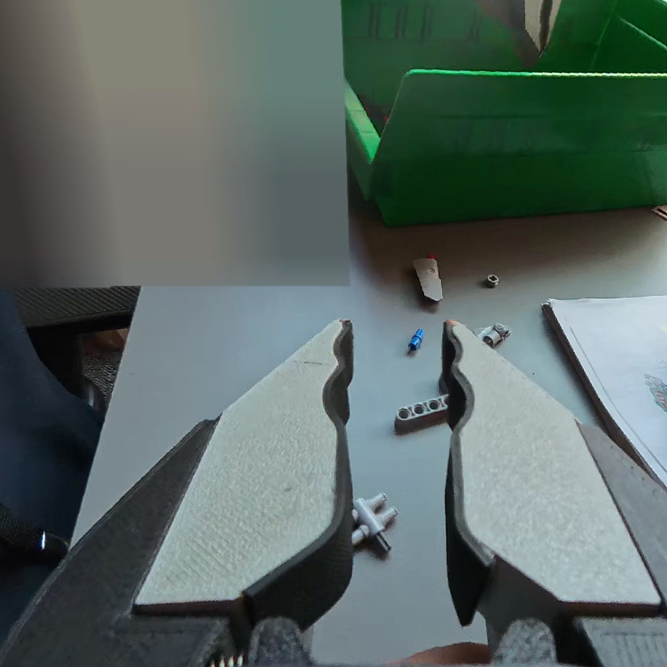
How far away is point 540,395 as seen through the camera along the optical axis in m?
0.096

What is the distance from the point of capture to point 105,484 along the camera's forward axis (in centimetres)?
20.9

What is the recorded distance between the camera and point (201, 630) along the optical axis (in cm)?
6.0

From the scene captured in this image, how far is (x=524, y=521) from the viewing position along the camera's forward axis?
0.069m

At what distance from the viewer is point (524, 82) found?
262mm

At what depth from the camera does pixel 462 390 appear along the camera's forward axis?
0.101 m

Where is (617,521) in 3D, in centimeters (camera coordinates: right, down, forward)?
(4.4, 2.9, 6.7)

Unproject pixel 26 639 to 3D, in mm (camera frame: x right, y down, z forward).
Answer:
(-36, 38, 62)

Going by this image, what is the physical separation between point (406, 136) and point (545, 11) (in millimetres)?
221

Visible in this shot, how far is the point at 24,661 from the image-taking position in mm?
60

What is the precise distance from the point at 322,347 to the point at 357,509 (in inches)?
4.01

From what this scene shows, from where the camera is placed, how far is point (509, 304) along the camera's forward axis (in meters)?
0.288

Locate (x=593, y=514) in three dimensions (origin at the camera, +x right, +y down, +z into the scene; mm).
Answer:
(41, 29, 68)

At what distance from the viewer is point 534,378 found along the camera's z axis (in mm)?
248
